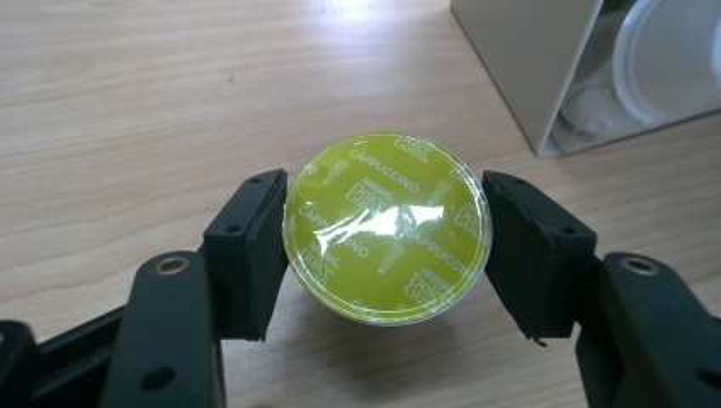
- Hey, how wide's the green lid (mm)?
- Roughly 49mm
